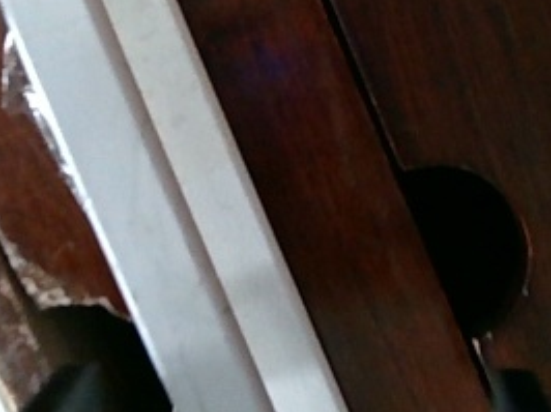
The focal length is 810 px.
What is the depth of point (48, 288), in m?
0.17
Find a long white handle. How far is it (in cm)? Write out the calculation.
Location: (177, 247)
Opposite edges: (105, 248), (254, 186)
Size in pixels = sqrt((254 - 105)**2 + (248 - 186)**2) = 161 px
Physical size ~ 3.0 cm
Distance = focal length * physical size / size in pixels = 810 * 3.0 / 161 = 15.1 cm
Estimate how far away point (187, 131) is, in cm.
15.4
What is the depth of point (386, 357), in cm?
17.4
